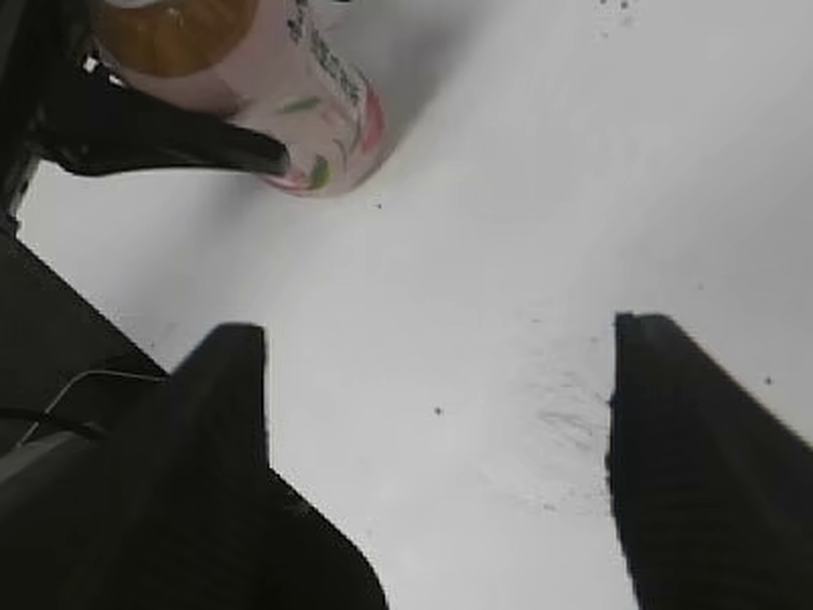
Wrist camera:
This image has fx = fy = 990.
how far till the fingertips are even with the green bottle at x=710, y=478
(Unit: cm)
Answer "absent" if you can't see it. absent
Find the bottle. Give the pixel, then the depth in cm. Answer "absent" if you can't see it. x=236, y=43, 28.6 centimetres
